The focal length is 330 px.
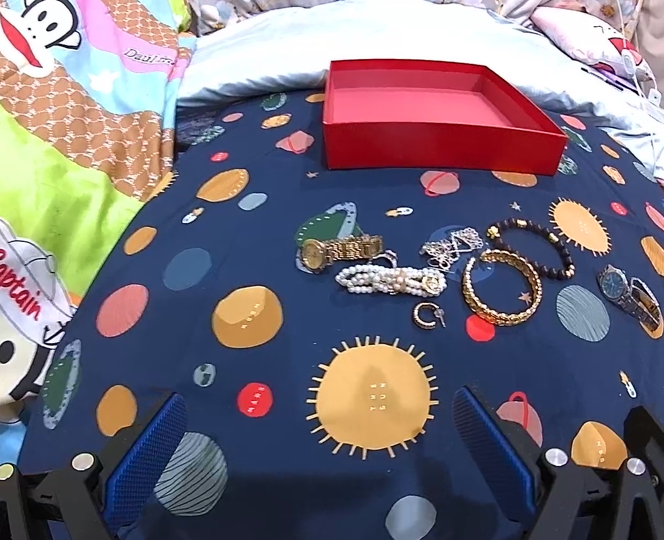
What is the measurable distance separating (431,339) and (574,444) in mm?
112

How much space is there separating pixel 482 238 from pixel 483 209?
0.04 m

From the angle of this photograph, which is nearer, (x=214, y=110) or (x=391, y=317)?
(x=391, y=317)

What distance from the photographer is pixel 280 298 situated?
21.1cm

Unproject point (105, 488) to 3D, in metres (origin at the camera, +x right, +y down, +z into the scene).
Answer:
(-0.053, 0.050, 0.051)

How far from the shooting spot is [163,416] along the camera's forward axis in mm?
87

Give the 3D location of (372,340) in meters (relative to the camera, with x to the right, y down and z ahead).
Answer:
(0.024, 0.041, 0.187)

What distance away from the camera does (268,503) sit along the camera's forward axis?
0.424 feet

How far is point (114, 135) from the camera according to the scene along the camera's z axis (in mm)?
359

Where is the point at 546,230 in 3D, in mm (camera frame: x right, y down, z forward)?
(174, -35, 226)

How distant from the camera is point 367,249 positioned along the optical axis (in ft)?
0.73

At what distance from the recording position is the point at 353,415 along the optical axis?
0.16m

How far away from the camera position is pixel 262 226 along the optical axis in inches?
10.19

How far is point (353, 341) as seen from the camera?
18.7cm

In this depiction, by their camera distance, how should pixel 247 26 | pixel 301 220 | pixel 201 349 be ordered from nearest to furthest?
pixel 201 349, pixel 301 220, pixel 247 26

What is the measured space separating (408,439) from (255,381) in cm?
8.9

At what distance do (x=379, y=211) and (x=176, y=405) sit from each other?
0.21 m

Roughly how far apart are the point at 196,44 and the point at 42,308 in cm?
82.3

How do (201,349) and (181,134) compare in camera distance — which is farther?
(181,134)

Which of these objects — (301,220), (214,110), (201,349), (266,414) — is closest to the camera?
(266,414)

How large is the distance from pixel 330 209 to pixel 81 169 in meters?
0.32

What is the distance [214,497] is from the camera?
130 mm

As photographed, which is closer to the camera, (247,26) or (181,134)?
(181,134)
